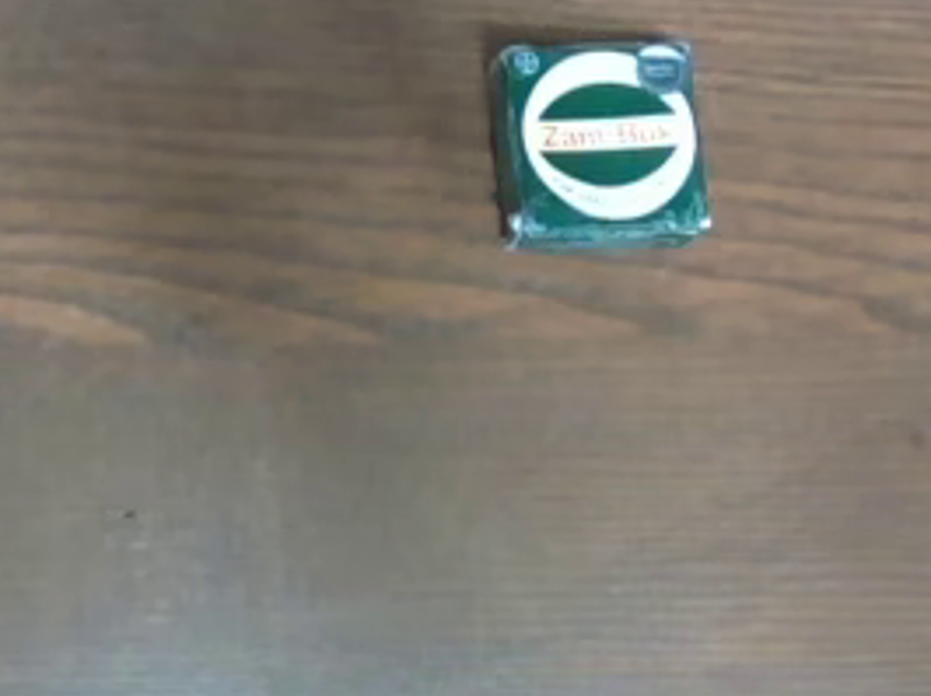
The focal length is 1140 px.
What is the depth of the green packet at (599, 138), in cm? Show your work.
Physical size ≈ 6.7 cm
Opposite edges: (595, 43), (605, 245)
Size in the image = √((605 - 595)² + (245 - 43)²) = 202 px
Distance = focal length · physical size / size in the image = 1140 · 6.7 / 202 = 37.8 cm
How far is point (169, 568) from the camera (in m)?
0.35
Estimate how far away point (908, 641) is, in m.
0.37
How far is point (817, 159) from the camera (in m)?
0.40
